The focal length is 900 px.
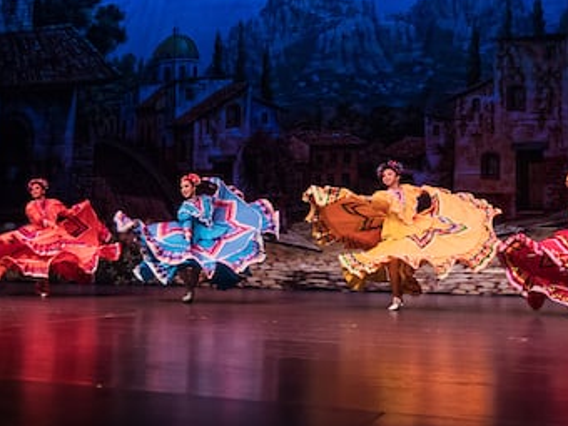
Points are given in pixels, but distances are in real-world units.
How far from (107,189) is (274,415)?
25.1 ft

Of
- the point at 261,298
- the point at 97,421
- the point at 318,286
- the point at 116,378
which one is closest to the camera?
the point at 97,421

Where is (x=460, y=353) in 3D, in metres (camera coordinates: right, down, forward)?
(0.63, 0.50, 3.23)

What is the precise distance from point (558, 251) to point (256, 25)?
4.53 m

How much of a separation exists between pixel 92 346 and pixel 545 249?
3.00 metres

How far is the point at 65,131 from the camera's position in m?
9.68

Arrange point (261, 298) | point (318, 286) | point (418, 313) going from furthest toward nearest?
point (318, 286) > point (261, 298) > point (418, 313)

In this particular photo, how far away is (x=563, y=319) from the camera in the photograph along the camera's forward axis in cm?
511

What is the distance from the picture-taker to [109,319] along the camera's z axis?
4.66 m

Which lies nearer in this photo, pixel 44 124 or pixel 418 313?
pixel 418 313

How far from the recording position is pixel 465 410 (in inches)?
78.6

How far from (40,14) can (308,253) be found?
411 cm

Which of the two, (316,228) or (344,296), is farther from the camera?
(344,296)

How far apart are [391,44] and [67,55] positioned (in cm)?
364

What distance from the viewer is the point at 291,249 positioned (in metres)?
8.66

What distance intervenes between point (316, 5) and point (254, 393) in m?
6.89

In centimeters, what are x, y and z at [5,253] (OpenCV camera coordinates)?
(-222, 32, 712)

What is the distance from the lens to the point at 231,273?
6.24 m

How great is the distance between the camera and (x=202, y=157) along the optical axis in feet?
29.8

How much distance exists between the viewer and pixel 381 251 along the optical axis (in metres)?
5.80

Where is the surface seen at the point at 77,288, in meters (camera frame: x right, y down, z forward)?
(-2.02, 0.74, 8.77)

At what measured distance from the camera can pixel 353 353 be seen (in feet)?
10.4

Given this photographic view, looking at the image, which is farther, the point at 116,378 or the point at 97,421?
the point at 116,378
